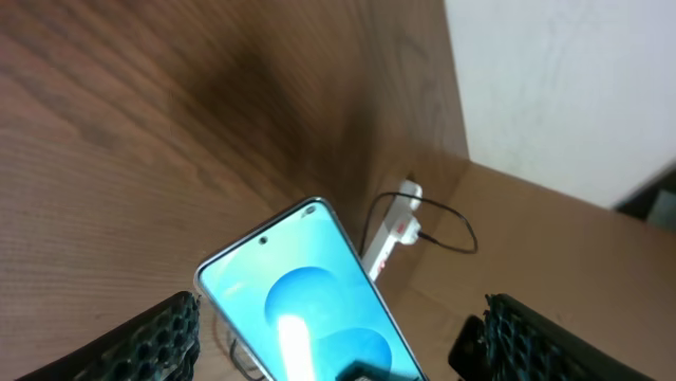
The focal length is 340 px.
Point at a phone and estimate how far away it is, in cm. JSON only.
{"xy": [287, 286], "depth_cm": 16.4}
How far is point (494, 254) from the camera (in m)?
0.926
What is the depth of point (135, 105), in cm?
19.8
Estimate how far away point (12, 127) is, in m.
0.158
